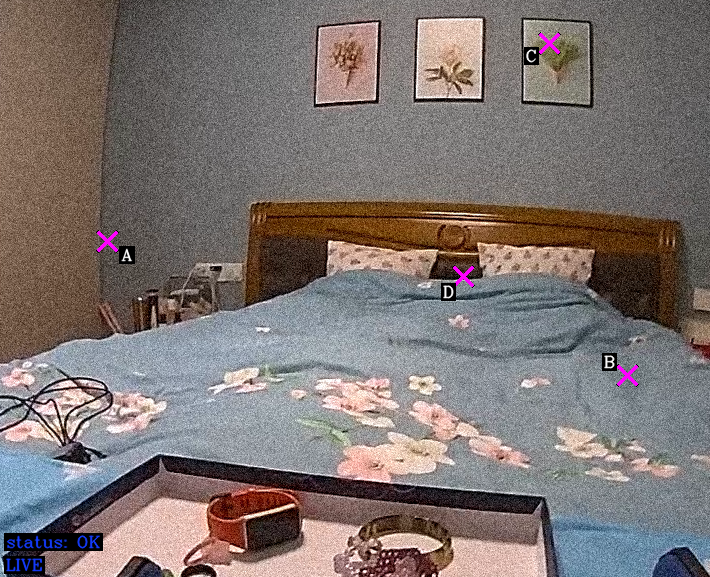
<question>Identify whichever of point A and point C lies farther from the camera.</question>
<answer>Point A is deeper.</answer>
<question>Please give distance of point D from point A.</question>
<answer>Estimated: 1.90m.</answer>
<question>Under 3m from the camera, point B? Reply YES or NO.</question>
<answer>YES</answer>
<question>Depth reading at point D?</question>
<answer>Point D sits about 2.29m away.</answer>
